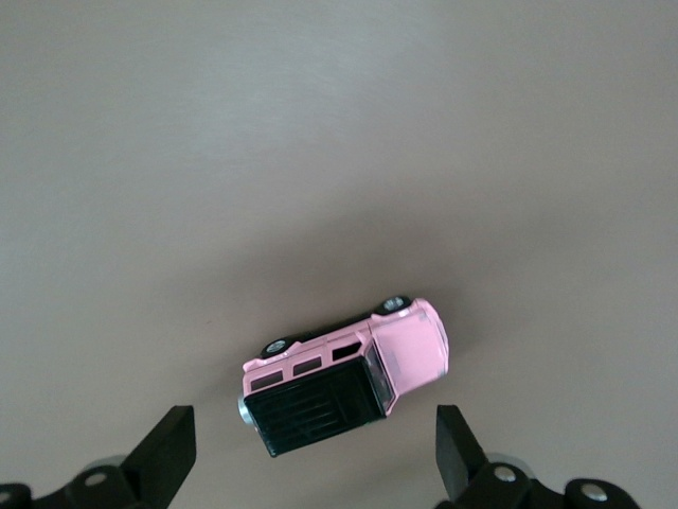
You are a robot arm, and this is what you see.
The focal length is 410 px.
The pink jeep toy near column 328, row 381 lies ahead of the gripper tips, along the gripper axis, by 5.8 cm.
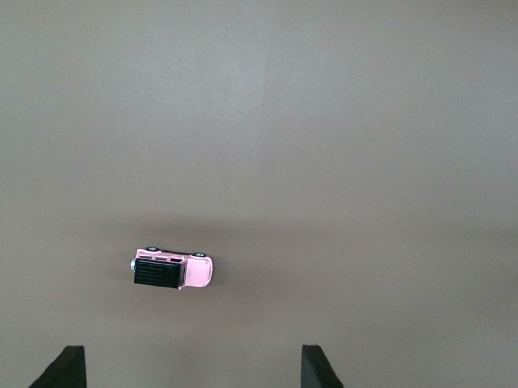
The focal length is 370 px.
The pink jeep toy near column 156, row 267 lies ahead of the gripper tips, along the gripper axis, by 40.8 cm.
